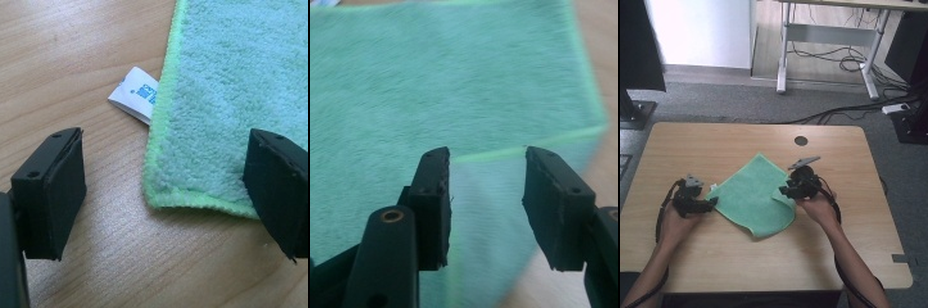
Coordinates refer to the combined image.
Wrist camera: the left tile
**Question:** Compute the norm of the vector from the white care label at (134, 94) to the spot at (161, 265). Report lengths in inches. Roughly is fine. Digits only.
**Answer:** 3

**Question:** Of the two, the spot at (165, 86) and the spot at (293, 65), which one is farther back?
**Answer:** spot at (293, 65)

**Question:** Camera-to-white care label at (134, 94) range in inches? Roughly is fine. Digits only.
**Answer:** 5

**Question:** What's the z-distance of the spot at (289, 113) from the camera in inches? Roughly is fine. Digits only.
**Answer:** 4

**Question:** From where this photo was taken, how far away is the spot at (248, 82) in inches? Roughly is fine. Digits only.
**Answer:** 5

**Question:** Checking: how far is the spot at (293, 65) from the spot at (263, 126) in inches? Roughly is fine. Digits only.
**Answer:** 2

